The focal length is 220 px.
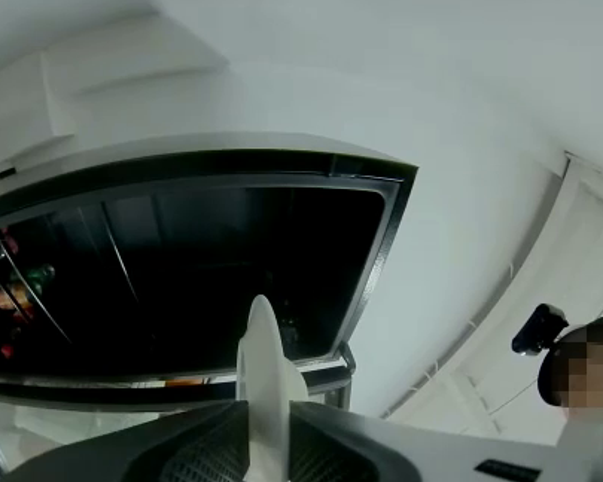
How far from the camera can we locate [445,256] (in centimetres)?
115.8

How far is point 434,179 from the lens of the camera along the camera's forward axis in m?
0.877

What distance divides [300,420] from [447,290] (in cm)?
160.9

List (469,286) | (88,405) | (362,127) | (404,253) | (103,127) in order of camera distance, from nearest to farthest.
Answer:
(88,405) → (103,127) → (362,127) → (404,253) → (469,286)

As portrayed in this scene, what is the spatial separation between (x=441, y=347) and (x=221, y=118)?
2391 millimetres

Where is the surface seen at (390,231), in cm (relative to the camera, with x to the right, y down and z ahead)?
(10.9, -1.4, 27.6)

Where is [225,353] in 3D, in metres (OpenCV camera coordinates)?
(-0.141, 0.209, 0.368)

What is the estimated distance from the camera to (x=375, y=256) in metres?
0.291

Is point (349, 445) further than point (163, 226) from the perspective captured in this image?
No

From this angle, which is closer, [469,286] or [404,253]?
[404,253]

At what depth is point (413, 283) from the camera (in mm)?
1203

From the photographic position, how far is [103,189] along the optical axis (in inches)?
6.16

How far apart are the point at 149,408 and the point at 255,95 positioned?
753 millimetres

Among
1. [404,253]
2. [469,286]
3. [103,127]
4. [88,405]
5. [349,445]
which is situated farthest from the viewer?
[469,286]

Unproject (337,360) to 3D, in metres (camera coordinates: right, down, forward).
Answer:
(0.073, 0.223, 0.386)

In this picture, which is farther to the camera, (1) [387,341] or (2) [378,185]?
(1) [387,341]

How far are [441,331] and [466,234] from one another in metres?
0.965

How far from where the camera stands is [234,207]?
0.519 meters

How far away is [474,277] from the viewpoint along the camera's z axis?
1370mm

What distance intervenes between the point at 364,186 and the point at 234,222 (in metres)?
0.373

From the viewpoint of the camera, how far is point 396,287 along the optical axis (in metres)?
1.179

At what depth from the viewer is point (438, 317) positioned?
59.15 inches

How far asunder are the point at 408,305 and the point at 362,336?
34.8 cm
